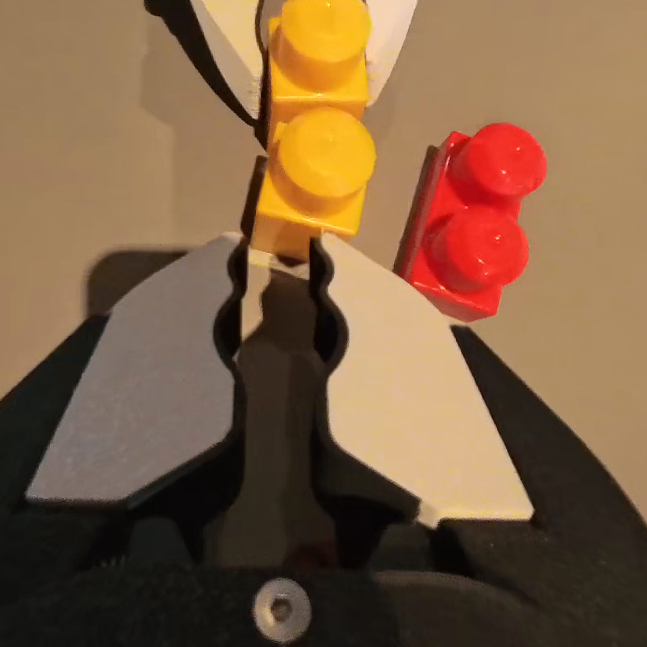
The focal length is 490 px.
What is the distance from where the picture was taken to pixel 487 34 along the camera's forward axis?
0.211 m

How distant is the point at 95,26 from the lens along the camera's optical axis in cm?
17.5

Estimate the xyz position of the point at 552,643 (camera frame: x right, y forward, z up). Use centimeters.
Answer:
(2.2, 5.5, -3.1)

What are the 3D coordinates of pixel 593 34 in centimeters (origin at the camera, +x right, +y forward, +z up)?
(12.2, 22.2, 13.5)

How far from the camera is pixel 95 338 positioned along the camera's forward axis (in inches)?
3.40

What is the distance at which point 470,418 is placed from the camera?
0.082 meters

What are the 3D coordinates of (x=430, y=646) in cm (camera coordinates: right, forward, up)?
(1.0, 5.3, -3.1)

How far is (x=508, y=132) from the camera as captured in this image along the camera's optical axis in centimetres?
16.1

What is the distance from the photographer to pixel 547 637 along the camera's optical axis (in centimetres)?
5.6

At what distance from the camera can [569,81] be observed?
0.708ft

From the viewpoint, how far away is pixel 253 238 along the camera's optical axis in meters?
0.166

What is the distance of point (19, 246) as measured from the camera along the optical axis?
0.160m
